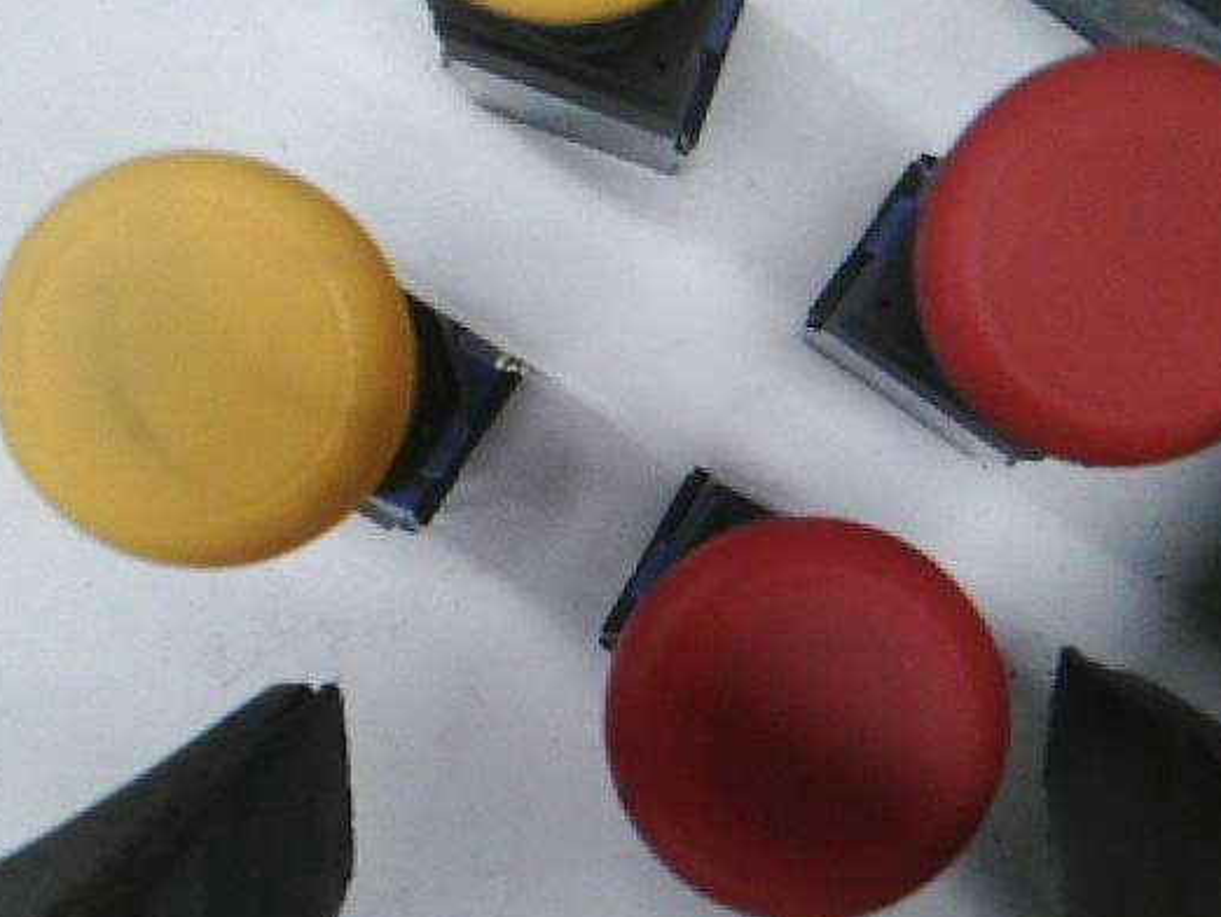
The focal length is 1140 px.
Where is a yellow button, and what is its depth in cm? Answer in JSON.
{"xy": [204, 354], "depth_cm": 10.3}
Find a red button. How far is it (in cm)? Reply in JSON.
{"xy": [1123, 260], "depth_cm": 10.4}
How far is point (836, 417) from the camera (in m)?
0.180
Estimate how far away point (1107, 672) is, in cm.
11.2
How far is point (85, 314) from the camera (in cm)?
10.3
